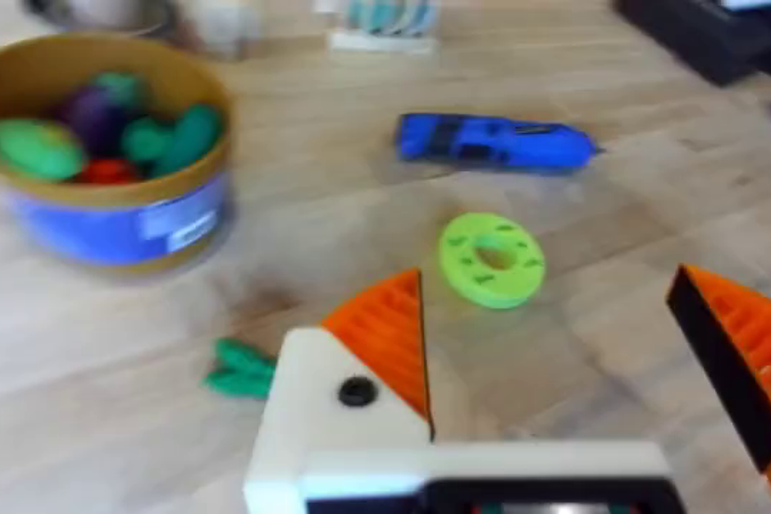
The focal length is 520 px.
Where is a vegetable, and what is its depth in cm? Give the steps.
Location: (240, 367)
Endpoints: (233, 394), (251, 344)
Size in pixels = sqrt((251 - 233)^2 + (394 - 344)^2) = 53 px
Physical size ≈ 3.2 cm
Depth = focal length * physical size / size in pixels = 520 * 3.2 / 53 = 31.4 cm
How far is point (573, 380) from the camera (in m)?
0.40
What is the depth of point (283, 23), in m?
0.59
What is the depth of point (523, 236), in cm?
44.8
